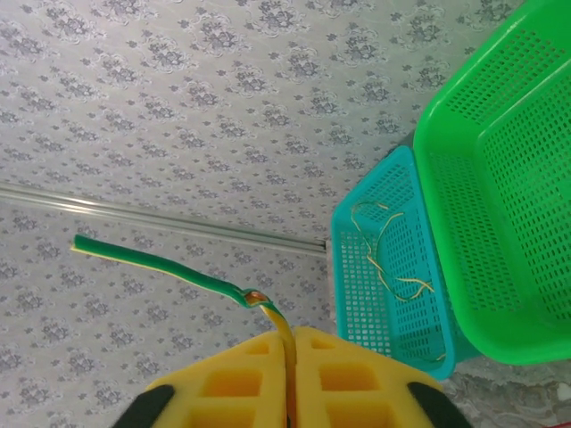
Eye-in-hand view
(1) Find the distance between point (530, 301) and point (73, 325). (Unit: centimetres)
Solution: approximately 82.7 centimetres
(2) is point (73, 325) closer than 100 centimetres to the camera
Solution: yes
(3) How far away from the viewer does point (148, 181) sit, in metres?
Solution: approximately 0.787 metres
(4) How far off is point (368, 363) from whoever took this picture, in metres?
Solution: approximately 0.071 metres
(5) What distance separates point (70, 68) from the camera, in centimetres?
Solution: approximately 53.2 centimetres
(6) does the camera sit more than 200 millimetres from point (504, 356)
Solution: yes
